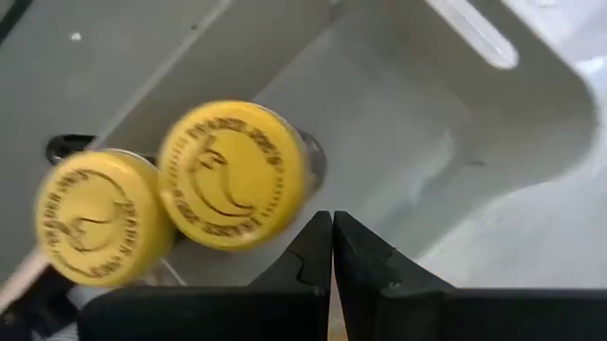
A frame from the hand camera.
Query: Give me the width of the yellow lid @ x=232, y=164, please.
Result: 4.7 centimetres
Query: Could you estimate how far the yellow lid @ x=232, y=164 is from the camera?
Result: 9.5 centimetres
